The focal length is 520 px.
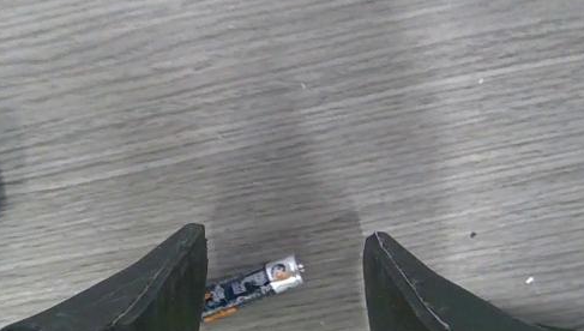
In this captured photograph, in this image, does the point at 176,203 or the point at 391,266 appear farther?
the point at 176,203

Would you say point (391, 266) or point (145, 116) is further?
point (145, 116)

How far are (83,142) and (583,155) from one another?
158mm

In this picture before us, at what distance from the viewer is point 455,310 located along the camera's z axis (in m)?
0.087

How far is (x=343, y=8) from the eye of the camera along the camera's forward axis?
0.537 feet

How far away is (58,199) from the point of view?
16.4 centimetres

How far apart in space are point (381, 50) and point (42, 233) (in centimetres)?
12.2

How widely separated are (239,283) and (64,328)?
0.081 m

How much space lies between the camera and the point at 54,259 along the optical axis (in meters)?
0.164

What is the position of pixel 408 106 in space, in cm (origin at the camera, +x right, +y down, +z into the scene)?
(3.6, -1.8, 16.3)

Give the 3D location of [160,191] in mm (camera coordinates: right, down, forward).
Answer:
(-42, 8, 164)

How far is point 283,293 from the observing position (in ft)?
0.535

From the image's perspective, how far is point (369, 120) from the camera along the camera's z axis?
0.163 meters

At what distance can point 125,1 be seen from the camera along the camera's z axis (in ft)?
0.540

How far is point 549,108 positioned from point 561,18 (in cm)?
2.8

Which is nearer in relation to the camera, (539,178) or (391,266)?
(391,266)

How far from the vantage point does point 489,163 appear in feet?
0.534

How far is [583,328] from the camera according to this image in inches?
6.38

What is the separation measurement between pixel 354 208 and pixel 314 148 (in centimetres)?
2.3

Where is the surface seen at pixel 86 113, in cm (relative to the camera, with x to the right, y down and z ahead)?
(-6.5, -1.6, 16.4)

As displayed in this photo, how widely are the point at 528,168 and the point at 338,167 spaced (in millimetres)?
60
